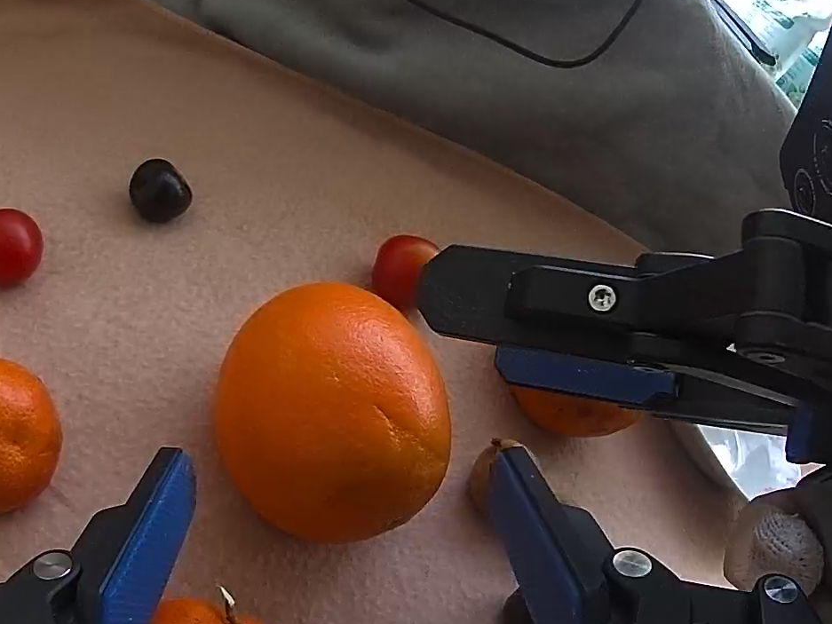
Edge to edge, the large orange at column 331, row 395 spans 59 millimetres.
